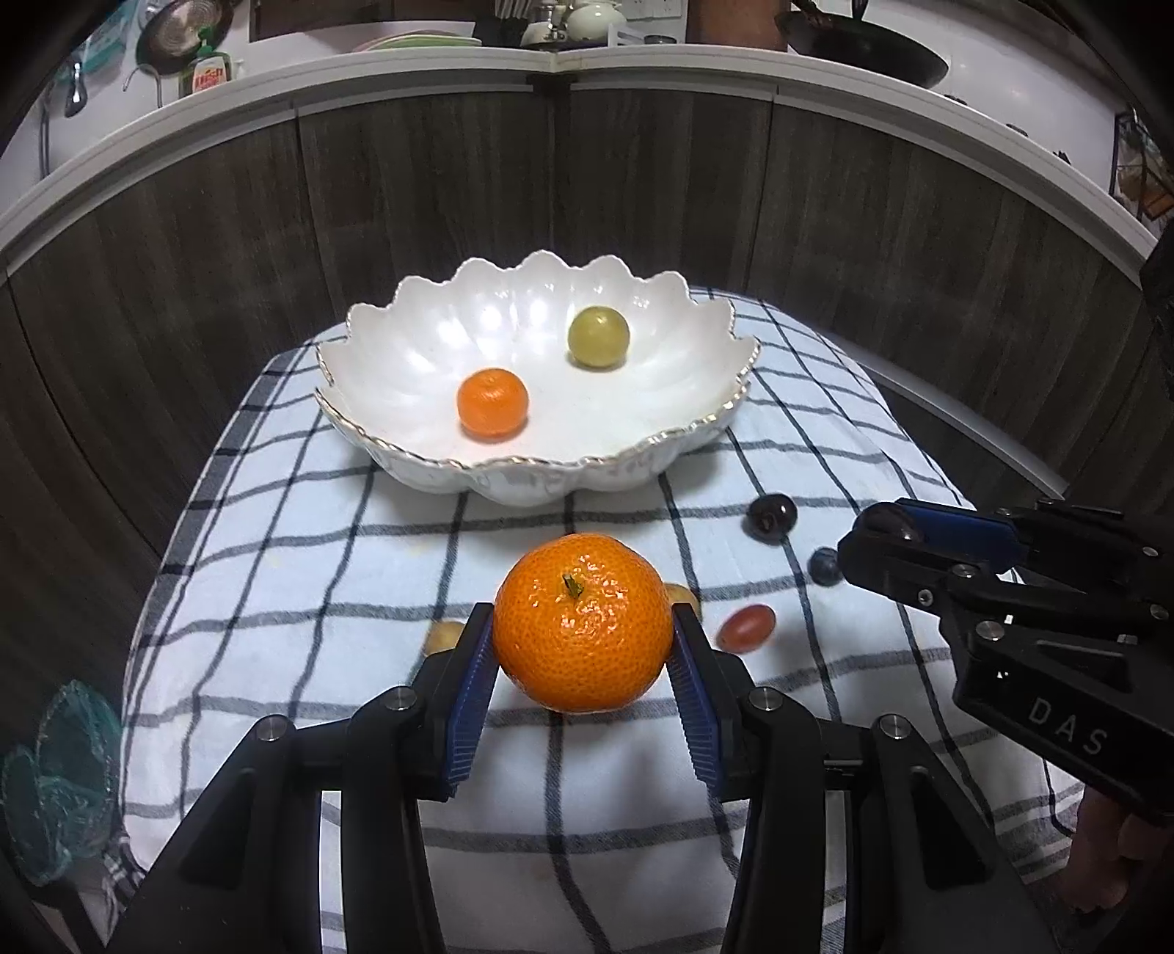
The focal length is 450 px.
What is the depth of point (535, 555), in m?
0.112
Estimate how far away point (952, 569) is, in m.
0.086
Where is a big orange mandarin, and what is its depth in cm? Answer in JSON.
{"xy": [580, 610], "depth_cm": 9.7}
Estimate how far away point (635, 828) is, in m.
0.135
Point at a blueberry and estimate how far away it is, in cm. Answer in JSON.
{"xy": [772, 514], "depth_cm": 22.1}
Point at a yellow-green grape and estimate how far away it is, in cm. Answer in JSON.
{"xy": [596, 339], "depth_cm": 31.2}
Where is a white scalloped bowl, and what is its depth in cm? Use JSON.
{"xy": [613, 428], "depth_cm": 28.6}
